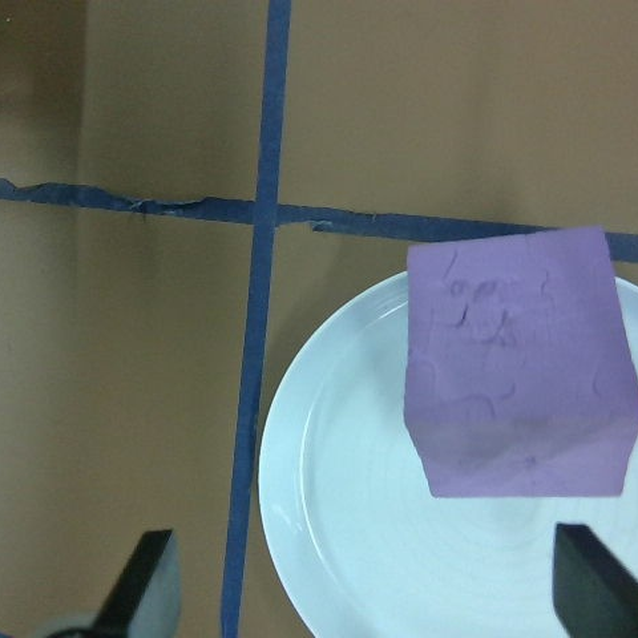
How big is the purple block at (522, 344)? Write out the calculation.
Physical size ≈ 8.0 cm
Edge pixels: (521, 236), (524, 495)
Size in the image = √((524 − 521)² + (495 − 236)²) = 259 px
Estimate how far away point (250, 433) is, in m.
0.275
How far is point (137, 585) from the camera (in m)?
0.119
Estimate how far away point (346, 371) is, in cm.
25.0
